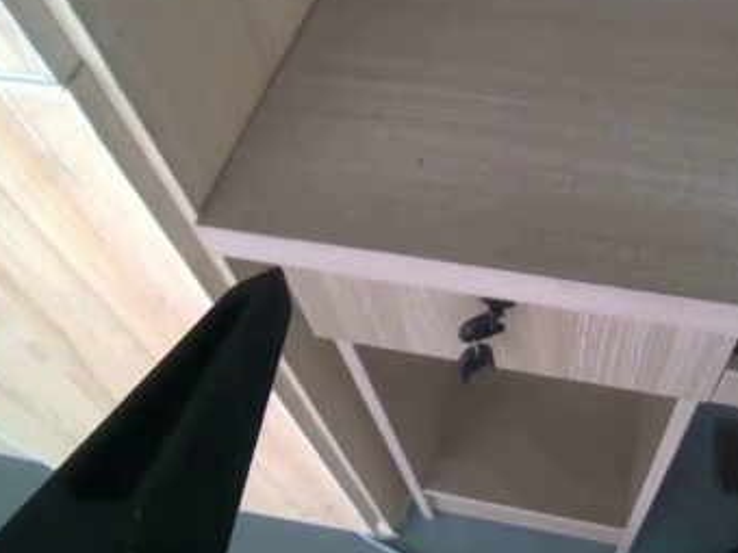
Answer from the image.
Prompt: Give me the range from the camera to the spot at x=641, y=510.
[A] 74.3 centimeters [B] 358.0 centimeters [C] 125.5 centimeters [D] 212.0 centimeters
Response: [A] 74.3 centimeters

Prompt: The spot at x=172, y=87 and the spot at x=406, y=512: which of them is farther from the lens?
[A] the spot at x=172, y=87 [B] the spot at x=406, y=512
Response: [B] the spot at x=406, y=512

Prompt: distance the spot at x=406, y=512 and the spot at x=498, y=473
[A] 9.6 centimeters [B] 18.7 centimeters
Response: [B] 18.7 centimeters

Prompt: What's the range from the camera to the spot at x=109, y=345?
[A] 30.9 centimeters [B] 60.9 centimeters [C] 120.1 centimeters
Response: [B] 60.9 centimeters

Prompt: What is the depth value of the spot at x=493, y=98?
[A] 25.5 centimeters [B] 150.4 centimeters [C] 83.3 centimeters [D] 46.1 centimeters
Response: [D] 46.1 centimeters

